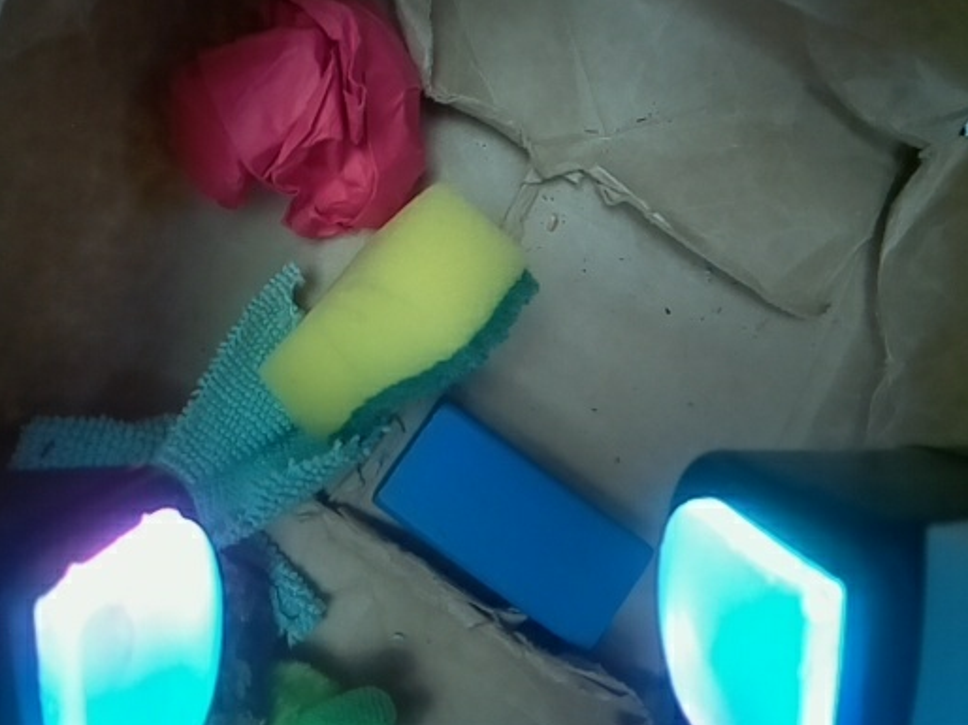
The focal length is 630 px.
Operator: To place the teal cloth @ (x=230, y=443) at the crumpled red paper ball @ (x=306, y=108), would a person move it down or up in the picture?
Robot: up
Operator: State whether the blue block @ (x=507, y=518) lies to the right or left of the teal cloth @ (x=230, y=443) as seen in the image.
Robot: right
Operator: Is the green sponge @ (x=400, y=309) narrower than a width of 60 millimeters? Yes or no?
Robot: yes
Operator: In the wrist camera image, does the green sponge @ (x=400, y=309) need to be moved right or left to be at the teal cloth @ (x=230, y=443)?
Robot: left
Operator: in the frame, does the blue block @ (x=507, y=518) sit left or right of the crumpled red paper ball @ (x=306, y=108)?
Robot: right
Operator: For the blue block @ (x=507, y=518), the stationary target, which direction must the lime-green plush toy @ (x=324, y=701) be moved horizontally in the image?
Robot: right
